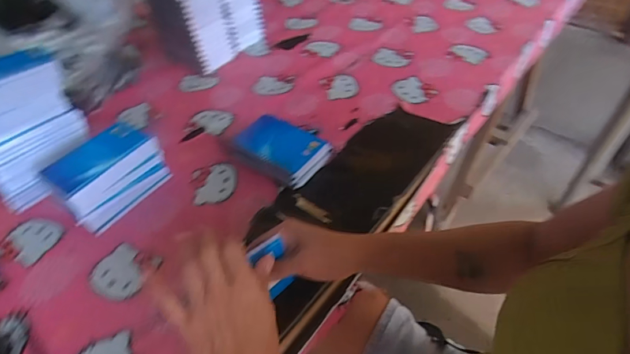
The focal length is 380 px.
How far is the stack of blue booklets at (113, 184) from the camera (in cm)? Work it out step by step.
Endpoints: (66, 207), (154, 136)
Real size ~ 15.9 cm
Size in pixels = sqrt((154 - 66)**2 + (207 - 136)**2) = 113 px
Depth = focal length * real size / size in pixels = 380 * 15.9 / 113 = 53.5 cm
